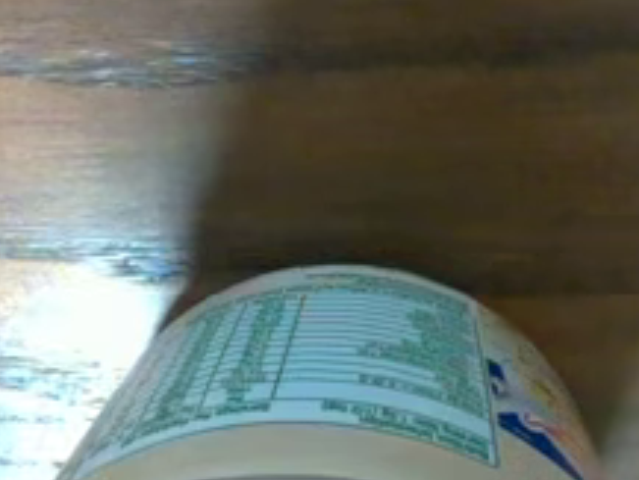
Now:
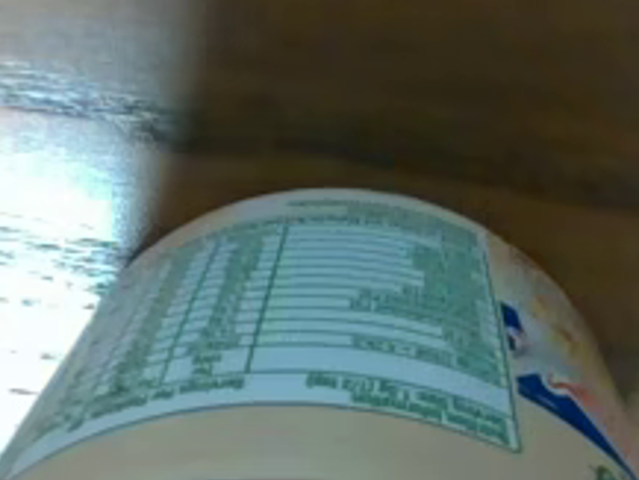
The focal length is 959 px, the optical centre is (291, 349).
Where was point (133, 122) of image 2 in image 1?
[113, 261]
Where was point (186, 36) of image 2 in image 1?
[146, 188]
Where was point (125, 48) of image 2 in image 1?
[98, 202]
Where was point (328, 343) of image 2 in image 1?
moved
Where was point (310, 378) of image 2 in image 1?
moved
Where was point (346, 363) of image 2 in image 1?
moved
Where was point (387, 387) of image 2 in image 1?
moved
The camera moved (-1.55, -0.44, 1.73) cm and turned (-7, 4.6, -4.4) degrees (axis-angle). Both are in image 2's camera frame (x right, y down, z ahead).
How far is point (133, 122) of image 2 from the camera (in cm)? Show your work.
Match in image 1: (113, 261)
Lens distortion: small
Without the rotation = (113, 261) rotated by (7, -4.6, 4.4) degrees = (40, 121)
Parallax in x = 40 - 133 = -93 px
Pixels from centre = 40 - 291 = -251 px
Depth = (focal length * move right - pixels from centre * move ahead) / parallax = (959 * (-1.55) - (-251) * 1.73) / (-93) = (-1486.45 - (-434.23)) / (-93) = -1052.22 / (-93) = 11.3 cm
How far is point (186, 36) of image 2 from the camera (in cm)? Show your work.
Match in image 1: (146, 188)
Lens distortion: small
Without the rotation = (146, 188) rotated by (7, -4.6, 4.4) degrees = (79, 47)
Parallax in x = 79 - 186 = -107 px
Pixels from centre = 79 - 291 = -212 px
Depth = (focal length * move right - pixels from centre * move ahead) / parallax = (959 * (-1.55) - (-212) * 1.73) / (-107) = (-1486.45 - (-366.76)) / (-107) = -1119.69 / (-107) = 10.5 cm
